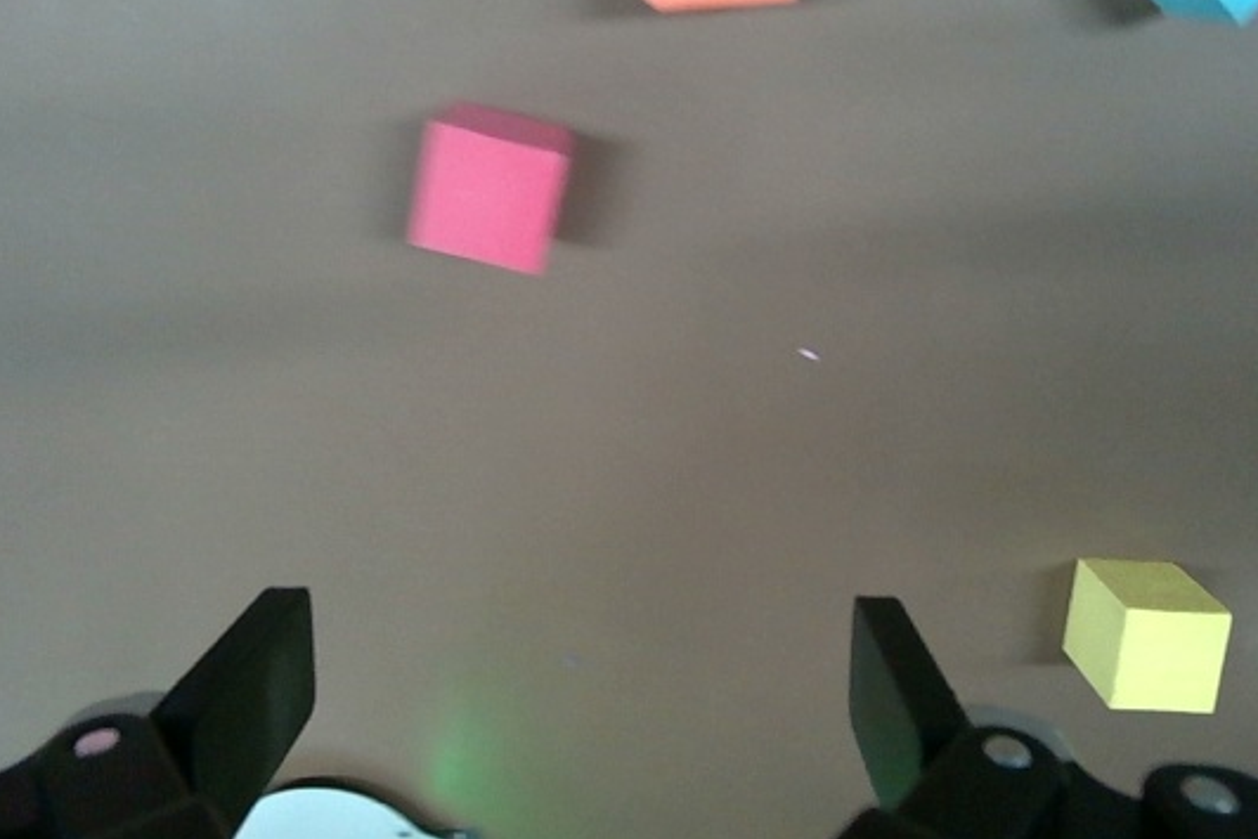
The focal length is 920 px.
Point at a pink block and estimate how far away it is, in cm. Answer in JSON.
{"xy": [495, 166], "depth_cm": 41.0}
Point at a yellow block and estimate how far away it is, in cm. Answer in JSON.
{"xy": [1145, 636], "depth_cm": 50.6}
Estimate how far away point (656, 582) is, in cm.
56.3
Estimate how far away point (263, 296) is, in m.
0.495
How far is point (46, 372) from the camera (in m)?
0.509
